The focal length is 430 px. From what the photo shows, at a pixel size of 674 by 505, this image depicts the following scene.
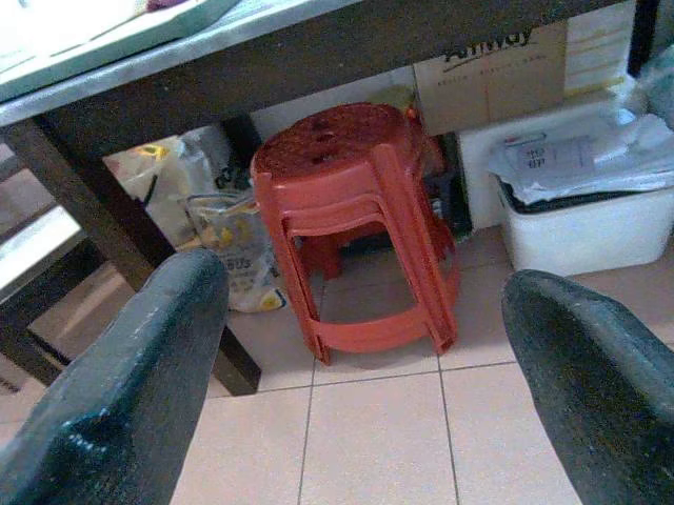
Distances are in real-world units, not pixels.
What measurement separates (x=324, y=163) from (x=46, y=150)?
394mm

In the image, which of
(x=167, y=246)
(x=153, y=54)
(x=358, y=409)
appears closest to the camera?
(x=153, y=54)

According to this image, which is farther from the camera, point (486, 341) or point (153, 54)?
point (486, 341)

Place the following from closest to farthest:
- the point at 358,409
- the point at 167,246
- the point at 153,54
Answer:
the point at 153,54
the point at 167,246
the point at 358,409

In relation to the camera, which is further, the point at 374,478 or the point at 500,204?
the point at 500,204

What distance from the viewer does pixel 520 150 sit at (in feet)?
3.03

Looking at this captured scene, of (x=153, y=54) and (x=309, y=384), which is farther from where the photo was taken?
(x=309, y=384)

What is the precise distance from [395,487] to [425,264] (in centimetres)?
40.6

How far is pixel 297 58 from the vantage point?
479 millimetres

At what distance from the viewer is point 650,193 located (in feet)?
2.61

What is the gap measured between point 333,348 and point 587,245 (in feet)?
1.98

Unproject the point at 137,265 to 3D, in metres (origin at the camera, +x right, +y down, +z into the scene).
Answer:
(-0.340, 0.023, 0.717)

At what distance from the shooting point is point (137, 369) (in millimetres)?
61

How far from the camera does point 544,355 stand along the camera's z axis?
0.08m

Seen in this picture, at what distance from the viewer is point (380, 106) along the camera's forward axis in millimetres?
827

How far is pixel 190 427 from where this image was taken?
0.264 ft

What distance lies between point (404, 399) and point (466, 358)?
0.510 ft

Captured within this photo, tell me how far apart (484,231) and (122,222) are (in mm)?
870

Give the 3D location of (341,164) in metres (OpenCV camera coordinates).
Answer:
(0.003, -0.141, 0.693)

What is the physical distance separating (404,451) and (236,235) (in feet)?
1.92

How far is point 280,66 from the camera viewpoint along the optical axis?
19.14 inches

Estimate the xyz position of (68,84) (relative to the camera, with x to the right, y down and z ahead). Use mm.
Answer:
(-307, -190, 483)

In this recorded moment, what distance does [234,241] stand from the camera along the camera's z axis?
3.316ft
